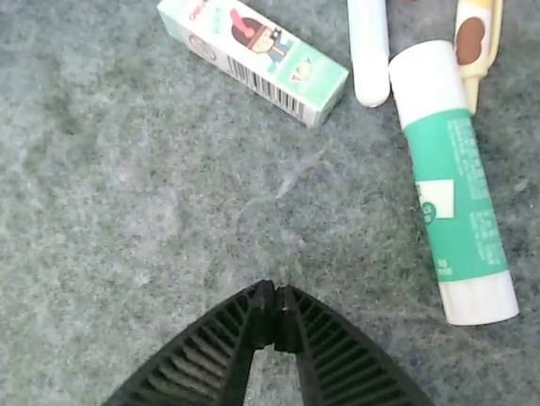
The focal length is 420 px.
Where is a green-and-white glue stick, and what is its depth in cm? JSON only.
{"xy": [473, 275], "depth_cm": 12.0}
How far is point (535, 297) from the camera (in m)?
0.136
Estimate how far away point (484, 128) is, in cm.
14.2
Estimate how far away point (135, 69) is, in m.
0.148
